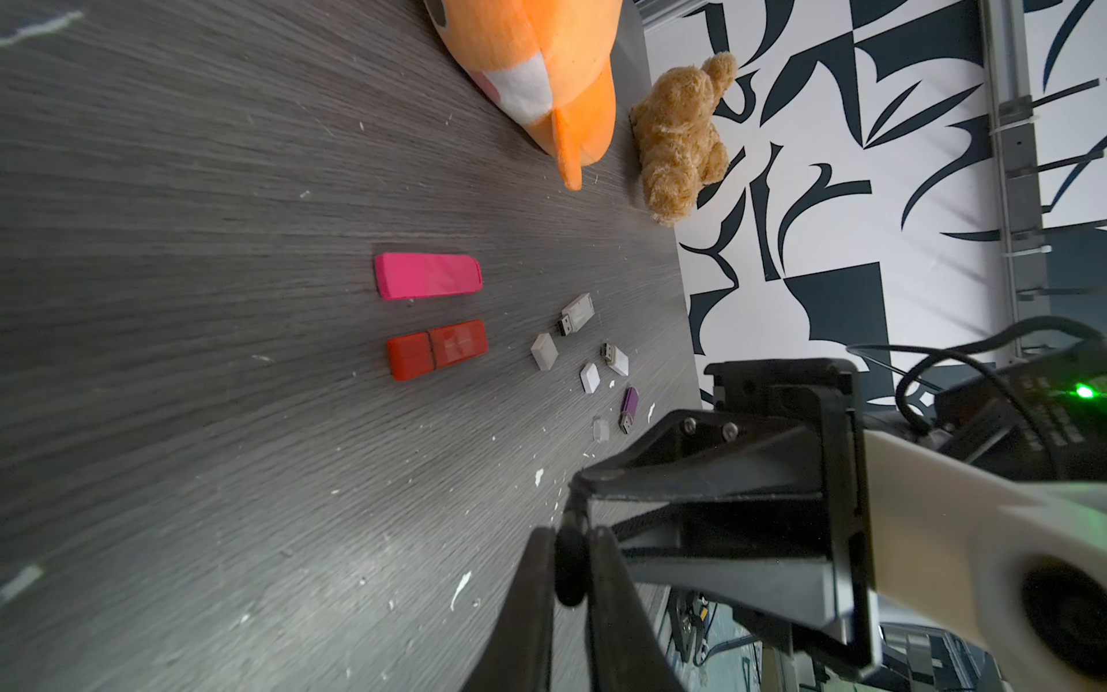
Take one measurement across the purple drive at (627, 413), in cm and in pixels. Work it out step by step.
Physical size ≈ 4.8 cm
Edge pixels: (623, 433), (633, 387)
Apparent size = √((633 - 623)² + (433 - 387)²) = 47 px
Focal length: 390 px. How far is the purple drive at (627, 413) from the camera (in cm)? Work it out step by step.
Depth = focal length × physical size / apparent size = 390 × 4.8 / 47 = 39.8 cm
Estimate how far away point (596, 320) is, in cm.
34.9
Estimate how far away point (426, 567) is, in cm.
16.5
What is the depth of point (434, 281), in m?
0.18
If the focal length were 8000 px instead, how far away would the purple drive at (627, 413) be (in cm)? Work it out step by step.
Depth = focal length × physical size / apparent size = 8000 × 4.8 / 47 = 817.0 cm
